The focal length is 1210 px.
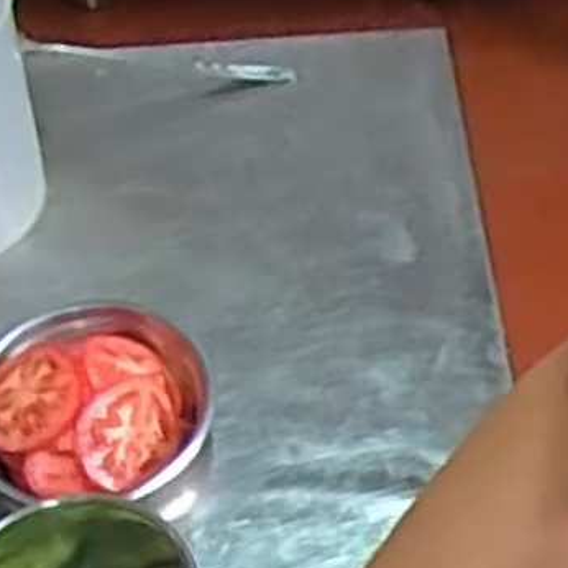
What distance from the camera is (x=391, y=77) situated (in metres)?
1.010

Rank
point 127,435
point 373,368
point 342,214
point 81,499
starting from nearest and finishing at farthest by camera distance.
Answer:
point 81,499 → point 127,435 → point 373,368 → point 342,214

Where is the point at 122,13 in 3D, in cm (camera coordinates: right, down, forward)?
(-27.0, -44.9, 204.1)

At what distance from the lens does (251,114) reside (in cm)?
100.6

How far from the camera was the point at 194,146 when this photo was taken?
0.977 metres

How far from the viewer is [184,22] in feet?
6.817

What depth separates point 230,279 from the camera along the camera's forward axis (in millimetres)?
888

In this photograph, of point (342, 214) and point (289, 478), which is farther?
point (342, 214)

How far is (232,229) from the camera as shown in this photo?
931 mm

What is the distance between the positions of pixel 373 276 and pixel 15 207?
0.271m

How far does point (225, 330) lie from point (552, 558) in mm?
430

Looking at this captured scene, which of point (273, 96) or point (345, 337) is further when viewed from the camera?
point (273, 96)

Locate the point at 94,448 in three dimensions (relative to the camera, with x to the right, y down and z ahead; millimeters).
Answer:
(-118, 103, 745)

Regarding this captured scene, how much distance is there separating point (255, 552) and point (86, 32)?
1.438 metres

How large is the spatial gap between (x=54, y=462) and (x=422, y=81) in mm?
455

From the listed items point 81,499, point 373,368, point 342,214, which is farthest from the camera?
point 342,214

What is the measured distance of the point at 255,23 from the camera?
84.52 inches

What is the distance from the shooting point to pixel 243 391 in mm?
834

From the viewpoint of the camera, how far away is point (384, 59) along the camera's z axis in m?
1.026

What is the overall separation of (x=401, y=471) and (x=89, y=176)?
343mm

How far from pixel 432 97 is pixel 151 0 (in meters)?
1.137

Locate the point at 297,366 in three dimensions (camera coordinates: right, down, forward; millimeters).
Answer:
(10, 58, 847)
